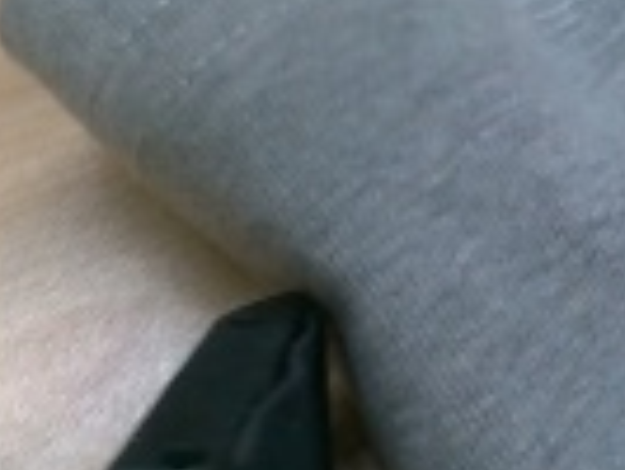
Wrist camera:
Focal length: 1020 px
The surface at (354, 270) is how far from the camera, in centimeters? 8.6 cm.
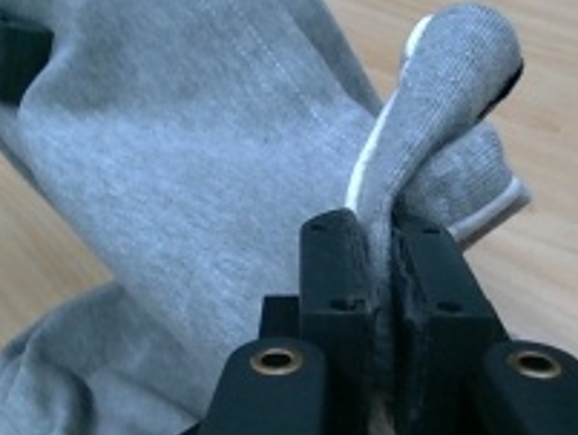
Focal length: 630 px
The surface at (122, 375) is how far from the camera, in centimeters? 25.6 cm.
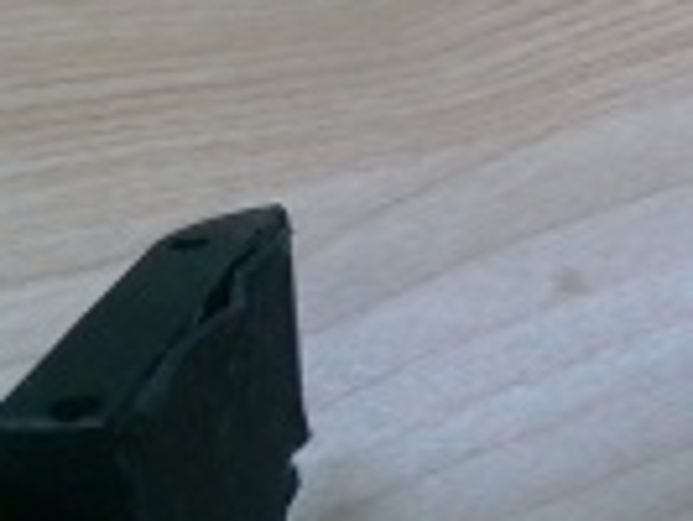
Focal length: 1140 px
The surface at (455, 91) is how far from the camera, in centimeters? 14.2 cm.
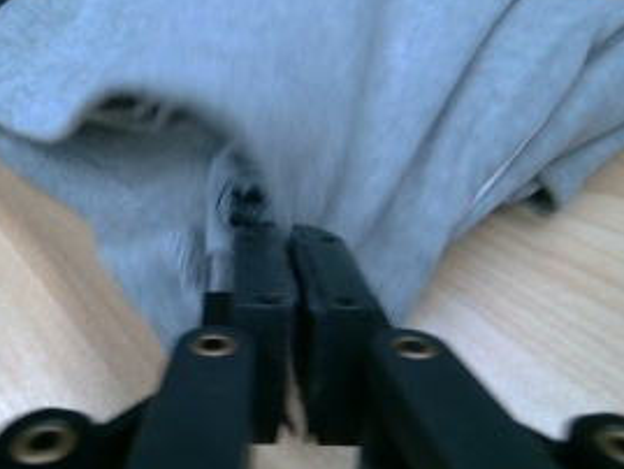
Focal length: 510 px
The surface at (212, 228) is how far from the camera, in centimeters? 12.5 cm.
